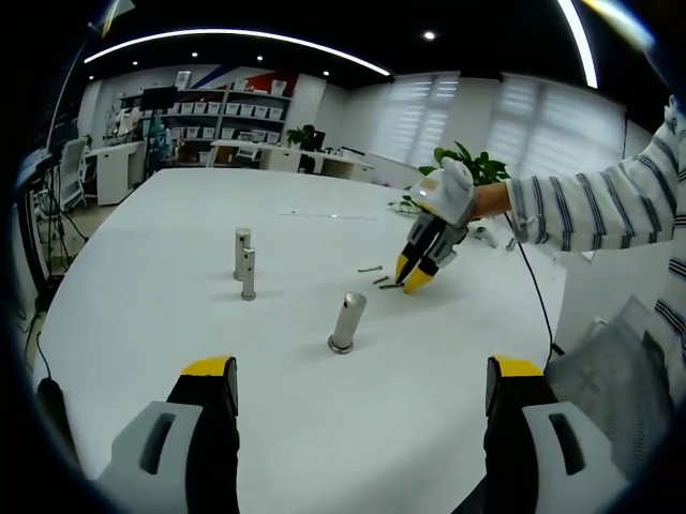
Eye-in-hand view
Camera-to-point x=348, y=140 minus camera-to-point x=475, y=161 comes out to 3.748 metres.
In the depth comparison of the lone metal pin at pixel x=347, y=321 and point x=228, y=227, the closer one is the lone metal pin at pixel x=347, y=321.
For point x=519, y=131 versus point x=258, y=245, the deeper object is point x=519, y=131.
